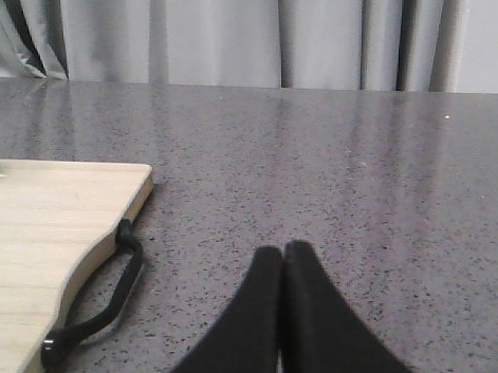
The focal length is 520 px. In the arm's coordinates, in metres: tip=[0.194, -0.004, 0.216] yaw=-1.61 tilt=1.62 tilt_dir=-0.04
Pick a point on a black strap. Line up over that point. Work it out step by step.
Black strap: at (130, 283)
Spot straight below the gripper: below the picture
Offset right in the picture ≈ -0.082 m
Offset up in the picture ≈ 0.138 m
Picture right, in the arm's axes = (cos(yaw), sin(yaw)) = (cos(-1.61), sin(-1.61)) = (-0.039, -0.999)
Picture up, in the arm's axes = (-sin(yaw), cos(yaw)) = (0.999, -0.039)
Move = offset right × picture right + offset up × picture up = -0.082 × (-0.039, -0.999) + 0.138 × (0.999, -0.039) = (0.141, 0.077) m
Target = tip + move = (0.194, -0.004) + (0.141, 0.077) = (0.335, 0.073) m
Distance to move = √(0.141² + 0.077²) = 0.161 m
Lined up already (within 0.02 m)? 0.161 ≥ 0.02, so no
